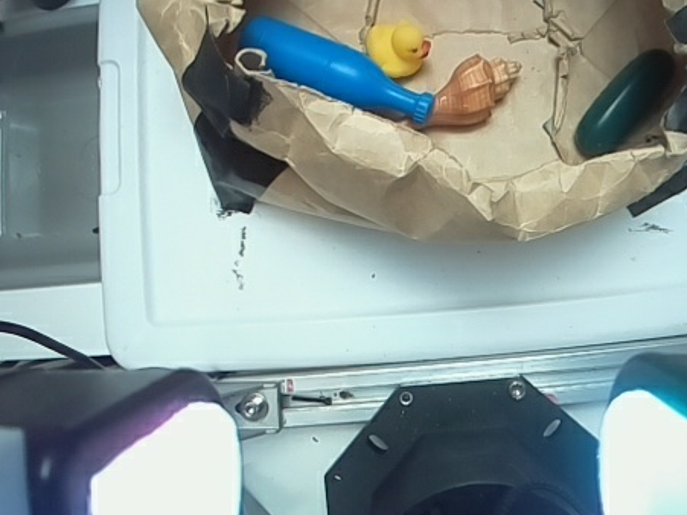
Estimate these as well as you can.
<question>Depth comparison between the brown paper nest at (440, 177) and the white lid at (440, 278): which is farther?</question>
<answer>white lid</answer>
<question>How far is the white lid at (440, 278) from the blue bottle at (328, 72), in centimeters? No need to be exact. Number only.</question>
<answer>13</answer>
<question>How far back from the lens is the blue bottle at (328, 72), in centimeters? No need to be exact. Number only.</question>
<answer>27</answer>
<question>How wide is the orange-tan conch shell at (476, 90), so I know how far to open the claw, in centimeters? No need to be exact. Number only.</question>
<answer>3</answer>
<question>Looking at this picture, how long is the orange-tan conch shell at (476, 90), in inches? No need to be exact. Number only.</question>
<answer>2</answer>
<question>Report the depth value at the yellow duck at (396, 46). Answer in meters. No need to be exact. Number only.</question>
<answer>0.29</answer>
